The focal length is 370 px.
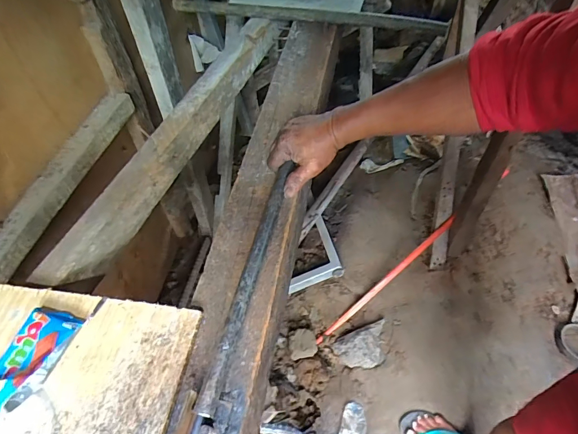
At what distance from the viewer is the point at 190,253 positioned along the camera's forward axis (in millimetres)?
1566

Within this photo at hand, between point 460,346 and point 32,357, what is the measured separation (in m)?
1.15

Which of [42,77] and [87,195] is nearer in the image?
[42,77]

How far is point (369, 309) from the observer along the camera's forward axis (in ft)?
4.18

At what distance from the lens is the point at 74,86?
89.0 centimetres

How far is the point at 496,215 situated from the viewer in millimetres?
1387

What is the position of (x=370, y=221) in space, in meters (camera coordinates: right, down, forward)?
(0.333, 0.017, 1.508)

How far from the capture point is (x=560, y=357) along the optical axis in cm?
114.0

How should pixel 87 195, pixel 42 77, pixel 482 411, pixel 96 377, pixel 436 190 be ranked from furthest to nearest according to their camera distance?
pixel 436 190
pixel 482 411
pixel 87 195
pixel 42 77
pixel 96 377

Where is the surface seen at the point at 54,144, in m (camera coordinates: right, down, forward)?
(-0.523, -0.162, 0.850)

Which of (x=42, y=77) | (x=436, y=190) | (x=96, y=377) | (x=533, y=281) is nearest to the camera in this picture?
(x=96, y=377)

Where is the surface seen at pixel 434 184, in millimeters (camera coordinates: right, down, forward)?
(613, -139, 1553)

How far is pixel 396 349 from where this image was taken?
119.4 cm

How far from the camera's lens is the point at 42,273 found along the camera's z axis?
0.53m

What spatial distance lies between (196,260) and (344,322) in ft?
2.08

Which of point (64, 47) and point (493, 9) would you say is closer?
point (64, 47)

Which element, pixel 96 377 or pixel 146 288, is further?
pixel 146 288

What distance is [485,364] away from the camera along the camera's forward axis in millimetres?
1154

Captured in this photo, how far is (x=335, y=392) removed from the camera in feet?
3.82

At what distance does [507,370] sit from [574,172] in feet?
2.95

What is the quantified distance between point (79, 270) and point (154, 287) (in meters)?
0.85

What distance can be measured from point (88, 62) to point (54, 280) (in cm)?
64.0

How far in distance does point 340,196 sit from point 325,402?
793 mm
